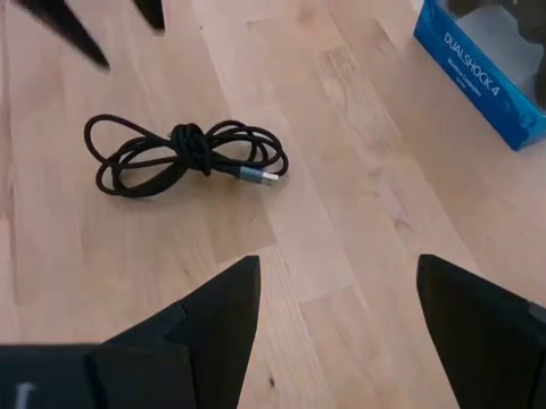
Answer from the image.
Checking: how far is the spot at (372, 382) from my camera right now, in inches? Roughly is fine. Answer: About 9 in from the camera.
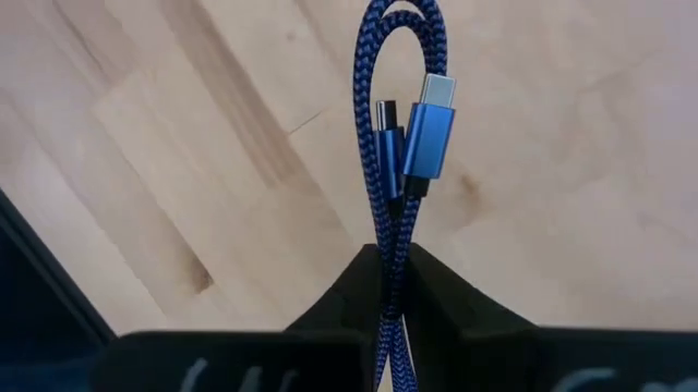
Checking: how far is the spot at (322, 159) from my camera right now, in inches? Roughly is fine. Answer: About 8 in from the camera.
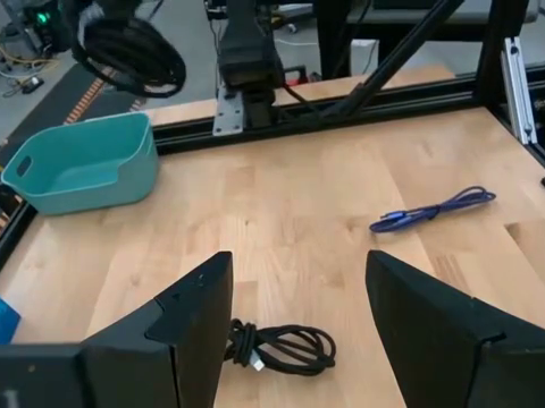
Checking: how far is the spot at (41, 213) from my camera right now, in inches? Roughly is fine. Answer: About 21 in from the camera.
